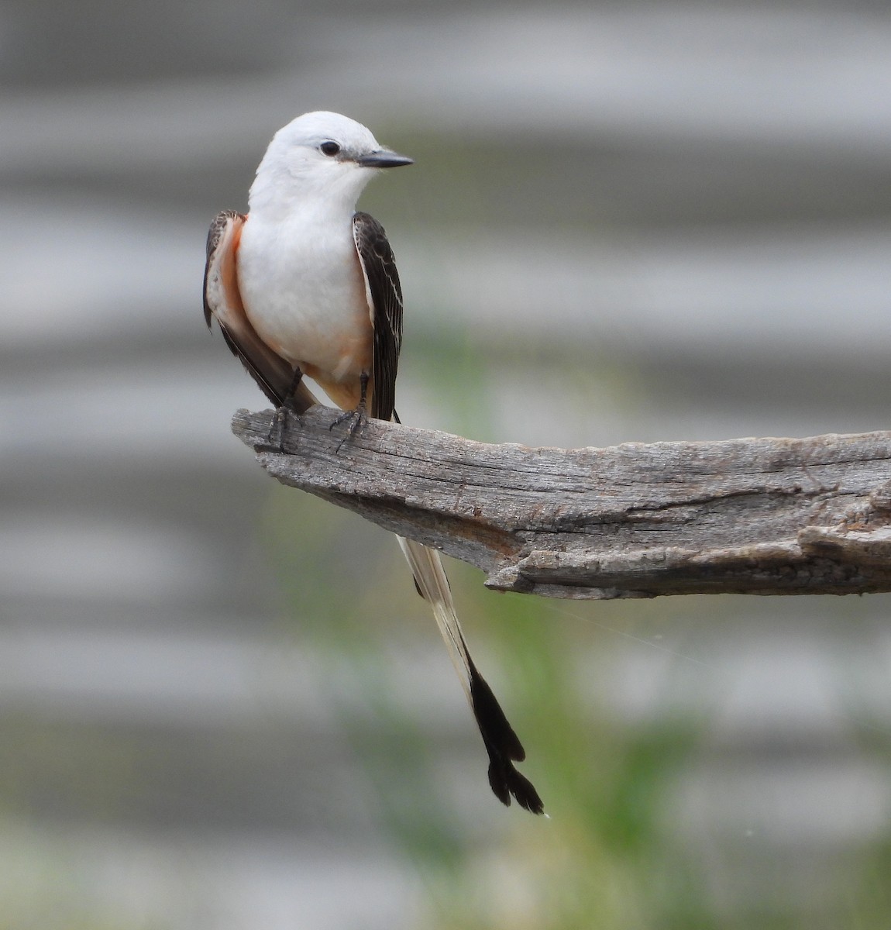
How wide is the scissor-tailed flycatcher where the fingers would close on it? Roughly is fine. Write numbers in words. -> Five centimetres
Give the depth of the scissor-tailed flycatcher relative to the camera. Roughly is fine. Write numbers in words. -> Fifty centimetres
